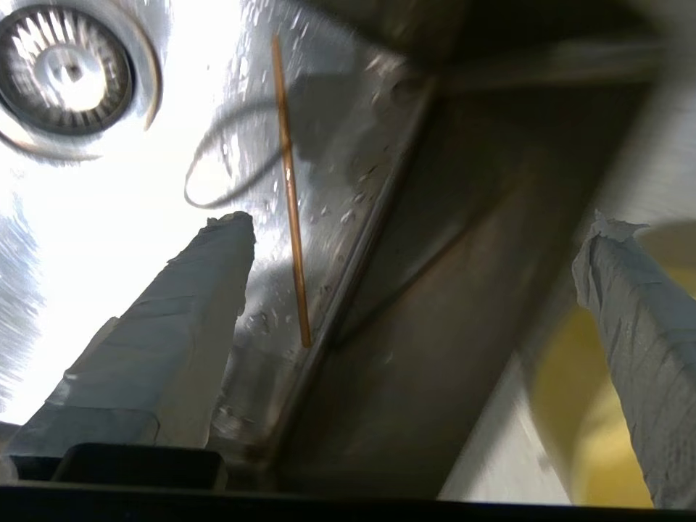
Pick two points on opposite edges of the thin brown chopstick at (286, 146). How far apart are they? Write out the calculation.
True span: about 24.6 cm
Opposite edges: (275, 35), (306, 346)
Apparent span = sqrt((306 - 275)^2 + (346 - 35)^2) = 313 px
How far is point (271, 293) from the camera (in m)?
0.39
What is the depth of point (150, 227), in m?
0.35
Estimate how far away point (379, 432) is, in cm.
30.7
